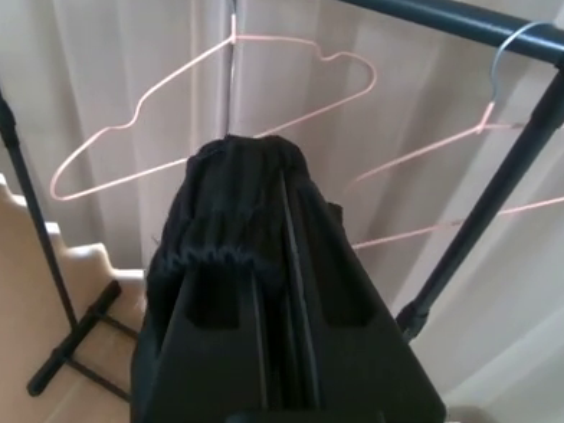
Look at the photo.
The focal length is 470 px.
For this image, is the camera closer to the surface at <88, 256> or not, when compared with the surface at <13, 384>?
no
the camera and the surface at <32, 288> more than 0.8 metres apart?
yes
Work out how far the surface at <26, 393> is from the camera's viewpoint. Answer in a sentence.
Its depth is about 1.24 metres.
